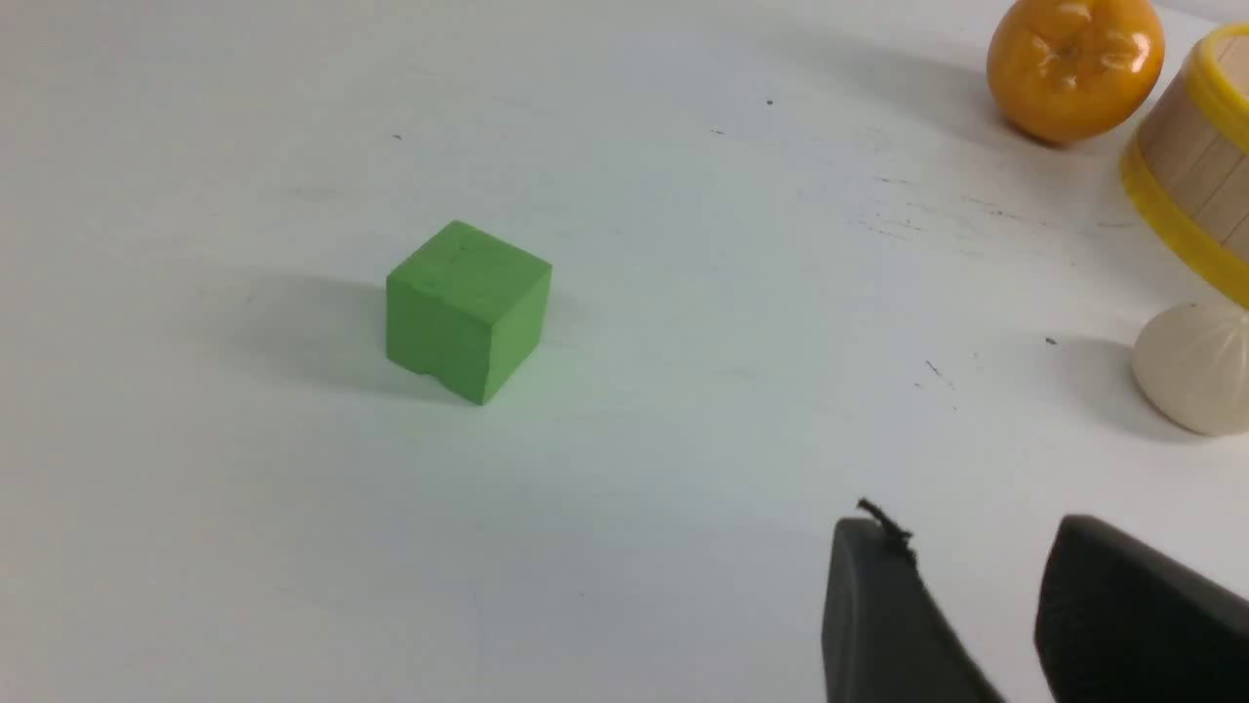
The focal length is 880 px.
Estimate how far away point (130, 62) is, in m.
0.359
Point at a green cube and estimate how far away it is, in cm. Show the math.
Pixel: (470, 286)
Edge pixels: (430, 374), (497, 240)
Apparent size = sqrt((497 - 430)^2 + (374 - 240)^2) = 150 px
Real size ≈ 4.6 cm
Distance = focal length * real size / apparent size = 880 * 4.6 / 150 = 27.0 cm
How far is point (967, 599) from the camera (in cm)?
25.4
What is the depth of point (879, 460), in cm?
28.6
